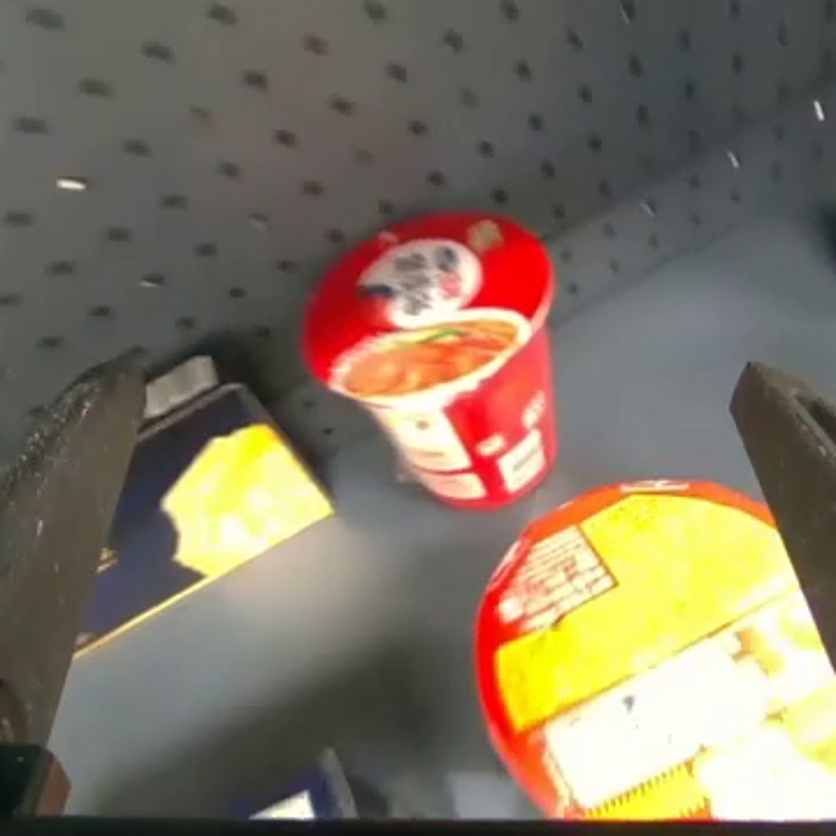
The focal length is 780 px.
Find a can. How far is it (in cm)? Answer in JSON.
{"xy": [428, 312], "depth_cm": 30.1}
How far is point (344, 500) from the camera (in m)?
0.391
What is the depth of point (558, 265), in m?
0.394
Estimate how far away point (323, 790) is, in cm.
19.7
